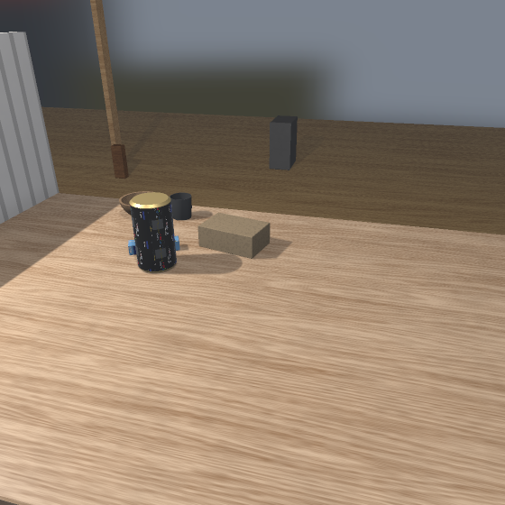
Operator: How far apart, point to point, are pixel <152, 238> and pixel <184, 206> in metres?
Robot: 0.228 metres.
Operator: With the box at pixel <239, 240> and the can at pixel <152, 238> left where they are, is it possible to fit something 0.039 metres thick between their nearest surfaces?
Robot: Yes.
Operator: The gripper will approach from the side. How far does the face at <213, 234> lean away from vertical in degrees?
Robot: 0 degrees.
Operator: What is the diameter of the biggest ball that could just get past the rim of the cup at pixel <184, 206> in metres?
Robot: 0.043 metres.
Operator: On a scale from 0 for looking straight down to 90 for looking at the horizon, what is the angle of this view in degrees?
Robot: 63 degrees.
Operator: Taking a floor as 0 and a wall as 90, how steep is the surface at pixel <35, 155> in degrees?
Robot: 90 degrees.
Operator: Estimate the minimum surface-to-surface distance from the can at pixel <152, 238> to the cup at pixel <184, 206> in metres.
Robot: 0.157 metres.
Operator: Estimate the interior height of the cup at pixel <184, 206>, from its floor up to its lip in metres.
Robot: 0.044 metres.
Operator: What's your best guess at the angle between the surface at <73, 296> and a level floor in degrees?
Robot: 0 degrees.
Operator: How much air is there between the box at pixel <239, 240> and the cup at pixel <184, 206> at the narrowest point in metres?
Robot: 0.092 metres.
